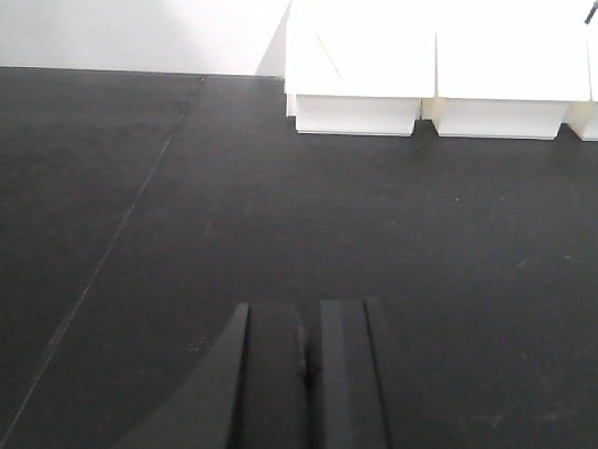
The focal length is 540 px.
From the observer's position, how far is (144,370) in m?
0.310

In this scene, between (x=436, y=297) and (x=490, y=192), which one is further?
(x=490, y=192)

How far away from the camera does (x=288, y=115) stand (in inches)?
25.10

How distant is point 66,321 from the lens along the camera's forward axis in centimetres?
34.2

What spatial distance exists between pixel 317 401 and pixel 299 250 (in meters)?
0.323

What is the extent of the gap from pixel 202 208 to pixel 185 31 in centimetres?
39.3

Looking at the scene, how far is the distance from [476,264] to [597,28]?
0.405m

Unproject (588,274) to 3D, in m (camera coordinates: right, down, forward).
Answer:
(0.209, 0.036, 0.395)

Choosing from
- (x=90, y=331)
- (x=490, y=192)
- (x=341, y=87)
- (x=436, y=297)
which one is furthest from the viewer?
(x=341, y=87)

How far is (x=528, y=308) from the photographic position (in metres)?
0.361

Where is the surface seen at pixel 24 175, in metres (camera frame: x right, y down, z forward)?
(-0.250, -0.045, 0.503)

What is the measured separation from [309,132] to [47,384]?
1.242ft

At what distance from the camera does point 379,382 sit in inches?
3.48

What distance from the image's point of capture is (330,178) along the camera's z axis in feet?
1.654

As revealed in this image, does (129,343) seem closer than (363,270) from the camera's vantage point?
Yes

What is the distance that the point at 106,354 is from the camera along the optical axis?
31.9 cm

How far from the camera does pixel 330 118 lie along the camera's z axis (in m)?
0.585

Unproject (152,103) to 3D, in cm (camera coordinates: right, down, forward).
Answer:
(-17.9, -14.7, 66.5)

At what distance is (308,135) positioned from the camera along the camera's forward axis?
0.589m

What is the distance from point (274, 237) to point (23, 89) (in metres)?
0.466

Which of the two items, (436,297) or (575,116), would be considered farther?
(575,116)

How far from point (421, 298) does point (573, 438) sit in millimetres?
118

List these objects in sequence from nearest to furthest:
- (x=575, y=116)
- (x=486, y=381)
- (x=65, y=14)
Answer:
(x=486, y=381)
(x=575, y=116)
(x=65, y=14)
